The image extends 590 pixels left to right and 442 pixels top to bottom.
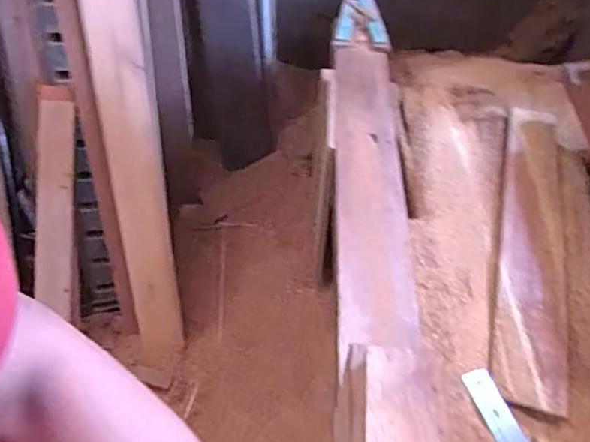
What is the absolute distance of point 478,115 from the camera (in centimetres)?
148.6

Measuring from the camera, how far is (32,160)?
1.501 m

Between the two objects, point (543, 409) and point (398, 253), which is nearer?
point (543, 409)

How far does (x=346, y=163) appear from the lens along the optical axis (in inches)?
47.33

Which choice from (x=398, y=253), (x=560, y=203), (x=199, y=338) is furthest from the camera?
(x=199, y=338)

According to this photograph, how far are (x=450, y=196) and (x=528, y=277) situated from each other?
254 millimetres

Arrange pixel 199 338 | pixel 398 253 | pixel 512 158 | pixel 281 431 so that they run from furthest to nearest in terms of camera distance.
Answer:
pixel 199 338
pixel 281 431
pixel 512 158
pixel 398 253

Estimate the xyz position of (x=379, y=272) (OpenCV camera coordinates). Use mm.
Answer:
(144, 88, 974)

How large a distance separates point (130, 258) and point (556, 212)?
1073mm

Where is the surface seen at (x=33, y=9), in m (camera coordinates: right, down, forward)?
(-0.612, -0.496, 1.330)

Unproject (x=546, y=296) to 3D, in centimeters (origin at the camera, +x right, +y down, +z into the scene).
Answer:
(44.1, 13.3, 99.9)

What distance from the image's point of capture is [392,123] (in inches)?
51.83

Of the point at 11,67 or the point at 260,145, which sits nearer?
the point at 11,67

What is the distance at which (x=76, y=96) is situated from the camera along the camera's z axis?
1382 mm

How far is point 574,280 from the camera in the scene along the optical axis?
3.385ft

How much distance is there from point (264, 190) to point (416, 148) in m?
0.676

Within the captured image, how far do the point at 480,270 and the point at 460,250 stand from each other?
2.12 inches

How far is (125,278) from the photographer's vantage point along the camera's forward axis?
1586mm

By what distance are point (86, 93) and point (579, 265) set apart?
3.761 ft

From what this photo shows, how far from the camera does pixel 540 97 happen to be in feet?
5.482

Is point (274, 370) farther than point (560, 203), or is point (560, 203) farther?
point (274, 370)

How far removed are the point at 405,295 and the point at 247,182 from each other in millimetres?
1053

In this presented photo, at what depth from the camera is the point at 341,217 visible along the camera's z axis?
3.563 feet
